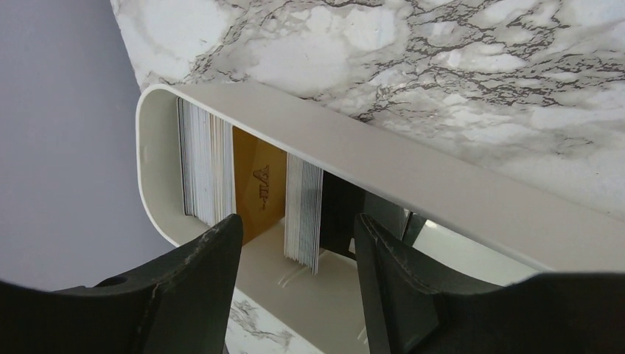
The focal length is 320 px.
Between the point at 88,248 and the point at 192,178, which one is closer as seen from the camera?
the point at 192,178

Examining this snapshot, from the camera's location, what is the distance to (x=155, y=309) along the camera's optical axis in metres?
0.06

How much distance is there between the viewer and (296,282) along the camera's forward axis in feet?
0.63

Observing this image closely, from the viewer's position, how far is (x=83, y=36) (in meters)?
0.32

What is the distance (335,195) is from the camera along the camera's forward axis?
8.25 inches

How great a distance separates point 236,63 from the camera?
0.24 m

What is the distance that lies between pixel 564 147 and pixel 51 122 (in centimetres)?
39.1

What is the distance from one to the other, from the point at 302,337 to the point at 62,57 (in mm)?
340

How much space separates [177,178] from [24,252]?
17.2cm

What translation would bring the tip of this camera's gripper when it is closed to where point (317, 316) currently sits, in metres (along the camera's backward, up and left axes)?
(-0.025, -0.056, -0.008)

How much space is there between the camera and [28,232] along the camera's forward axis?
273 mm

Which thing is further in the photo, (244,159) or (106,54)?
(106,54)

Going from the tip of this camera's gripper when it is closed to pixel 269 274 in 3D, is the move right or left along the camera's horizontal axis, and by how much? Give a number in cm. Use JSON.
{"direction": "left", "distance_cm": 2.1}

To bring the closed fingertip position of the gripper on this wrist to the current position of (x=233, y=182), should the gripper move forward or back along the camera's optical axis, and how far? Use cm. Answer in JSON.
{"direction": "forward", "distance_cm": 4.6}

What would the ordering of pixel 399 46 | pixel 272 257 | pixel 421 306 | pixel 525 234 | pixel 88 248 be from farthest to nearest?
pixel 88 248 > pixel 272 257 > pixel 399 46 > pixel 525 234 > pixel 421 306

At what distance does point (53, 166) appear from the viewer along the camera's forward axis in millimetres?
291

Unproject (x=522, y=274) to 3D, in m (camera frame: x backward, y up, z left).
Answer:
(-0.170, -0.050, -0.111)

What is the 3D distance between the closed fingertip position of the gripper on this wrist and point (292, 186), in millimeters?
40

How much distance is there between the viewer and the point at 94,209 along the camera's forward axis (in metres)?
0.31

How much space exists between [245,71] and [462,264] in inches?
7.81

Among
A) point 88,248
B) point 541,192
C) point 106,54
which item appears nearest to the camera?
point 541,192

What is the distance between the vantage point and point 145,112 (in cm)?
19.1

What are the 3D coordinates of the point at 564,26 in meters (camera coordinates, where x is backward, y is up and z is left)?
(-0.136, 0.067, -0.108)

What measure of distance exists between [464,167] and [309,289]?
11.1 cm

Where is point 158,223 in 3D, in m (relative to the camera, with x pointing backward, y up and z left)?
(-0.211, -0.028, 0.104)

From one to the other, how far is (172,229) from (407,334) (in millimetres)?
183
